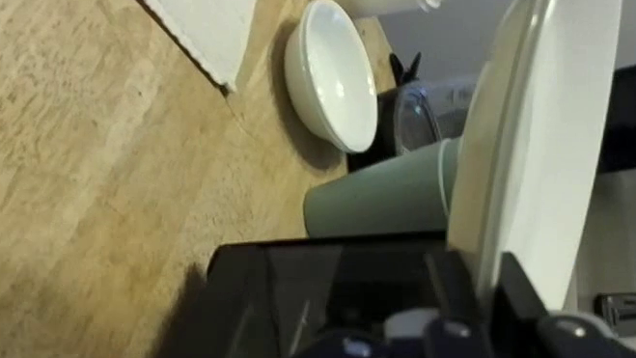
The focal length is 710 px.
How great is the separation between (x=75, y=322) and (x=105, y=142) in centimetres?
10.4

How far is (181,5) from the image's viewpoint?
1.609ft

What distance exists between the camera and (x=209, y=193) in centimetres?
48.4

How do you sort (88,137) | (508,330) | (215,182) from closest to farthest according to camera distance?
(508,330)
(88,137)
(215,182)

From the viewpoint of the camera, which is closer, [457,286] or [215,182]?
[457,286]

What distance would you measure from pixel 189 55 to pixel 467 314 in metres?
0.393

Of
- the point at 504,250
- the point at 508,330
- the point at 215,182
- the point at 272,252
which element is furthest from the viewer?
the point at 215,182

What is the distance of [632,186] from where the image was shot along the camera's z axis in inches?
126.57

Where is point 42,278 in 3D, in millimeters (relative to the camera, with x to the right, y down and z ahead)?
(-133, 48, 346)

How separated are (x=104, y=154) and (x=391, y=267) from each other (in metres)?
0.179

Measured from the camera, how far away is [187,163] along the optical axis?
468mm

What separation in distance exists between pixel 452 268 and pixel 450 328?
0.101 ft

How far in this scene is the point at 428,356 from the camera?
0.118 metres

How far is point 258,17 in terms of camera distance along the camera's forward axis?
1.925 ft

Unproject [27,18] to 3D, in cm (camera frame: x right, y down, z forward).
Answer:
(-14.8, -8.1, 37.1)

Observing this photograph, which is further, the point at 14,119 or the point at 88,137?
the point at 88,137

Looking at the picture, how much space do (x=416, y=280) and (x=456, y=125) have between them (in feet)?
1.381

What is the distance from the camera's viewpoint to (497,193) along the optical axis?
0.525ft

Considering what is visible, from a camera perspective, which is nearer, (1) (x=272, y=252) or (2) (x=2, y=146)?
(2) (x=2, y=146)

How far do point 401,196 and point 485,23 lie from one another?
4.158 feet

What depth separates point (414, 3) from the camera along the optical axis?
2.198 ft

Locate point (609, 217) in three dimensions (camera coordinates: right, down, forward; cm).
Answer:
(134.0, 17.8, 319.8)

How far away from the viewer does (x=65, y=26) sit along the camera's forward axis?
394 mm
